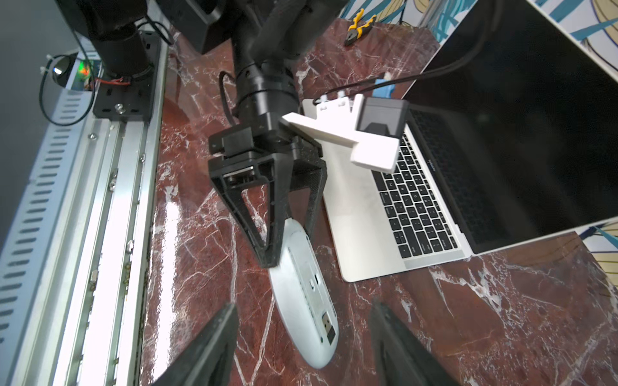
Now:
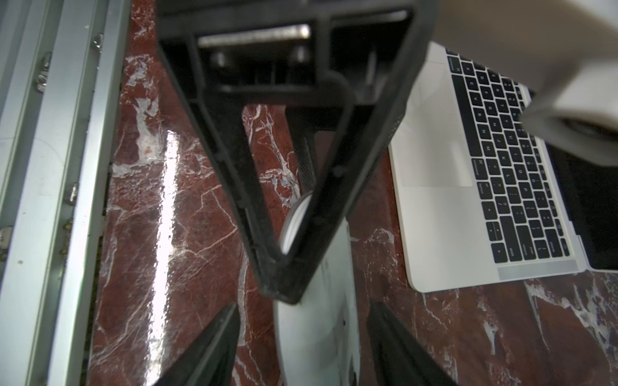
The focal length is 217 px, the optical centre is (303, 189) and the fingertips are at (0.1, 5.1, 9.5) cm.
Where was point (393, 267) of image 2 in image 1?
[332, 269]
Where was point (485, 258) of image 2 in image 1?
[394, 255]
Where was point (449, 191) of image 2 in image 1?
[365, 216]
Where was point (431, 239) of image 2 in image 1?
[354, 247]
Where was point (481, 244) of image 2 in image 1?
[391, 247]
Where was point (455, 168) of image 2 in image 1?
[368, 200]
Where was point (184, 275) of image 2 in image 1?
[197, 287]
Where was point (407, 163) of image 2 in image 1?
[336, 201]
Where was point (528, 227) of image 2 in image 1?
[424, 232]
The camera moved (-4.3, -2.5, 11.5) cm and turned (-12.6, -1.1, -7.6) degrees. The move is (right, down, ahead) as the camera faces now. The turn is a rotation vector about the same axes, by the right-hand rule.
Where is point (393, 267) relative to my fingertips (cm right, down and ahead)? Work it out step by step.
Match in image 1: (332, 269)
Lens distortion: small
With the camera's turn undone = (332, 269) rotated by (12.6, 1.1, 7.6) degrees = (327, 222)
Disparity in x = 327 - 393 = -66 px
Pixels from centre = 327 - 303 = 24 px
Depth = (focal length * move right - pixels from centre * move ahead) / disparity = (217 * (-4.3) - 24 * 11.5) / (-66) = (-933.1 - 276) / (-66) = -1209.1 / (-66) = 18.3 cm
Right of the camera ≈ 7.6 cm
Down from the camera ≈ 6.1 cm
From the fingertips = (right, down, depth) - fingertips = (7.6, 6.1, 18.3) - (0.1, 5.1, 9.5) = (7.5, 1.0, 8.8) cm
Between the fingers? no
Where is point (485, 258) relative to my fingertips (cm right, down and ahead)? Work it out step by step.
Match in image 1: (394, 255)
Lens distortion: small
With the camera's turn undone = (394, 255) rotated by (12.6, 1.1, 7.6) degrees = (388, 217)
Disparity in x = 388 - 485 = -97 px
Pixels from centre = 388 - 303 = 85 px
Depth = (focal length * move right - pixels from centre * move ahead) / disparity = (217 * (-4.3) - 85 * 11.5) / (-97) = (-933.1 - 977.5) / (-97) = -1910.6 / (-97) = 19.7 cm
Right of the camera ≈ 16.5 cm
Down from the camera ≈ 5.8 cm
From the fingertips = (right, down, depth) - fingertips = (16.5, 5.8, 19.7) - (0.1, 5.1, 9.5) = (16.4, 0.7, 10.2) cm
Between the fingers? no
